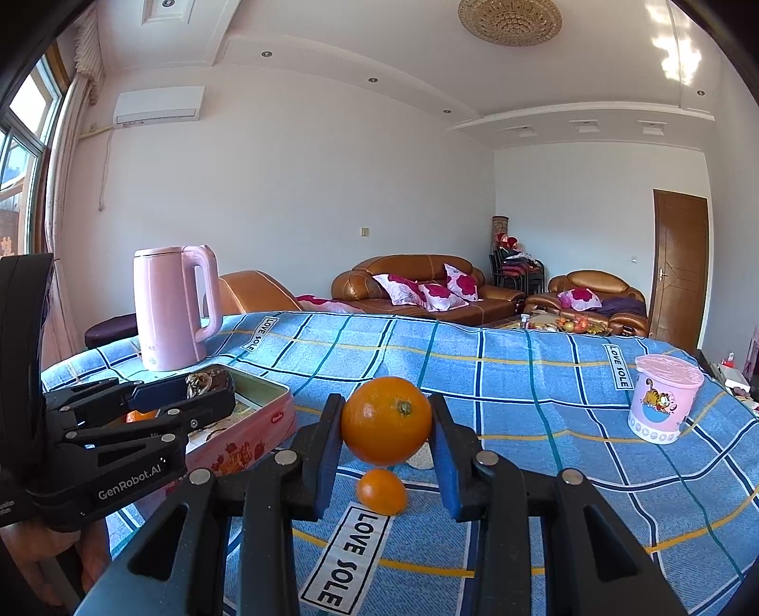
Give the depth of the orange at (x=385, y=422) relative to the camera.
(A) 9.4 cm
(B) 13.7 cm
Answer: (A)
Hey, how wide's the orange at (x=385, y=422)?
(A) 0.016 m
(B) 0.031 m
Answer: (B)
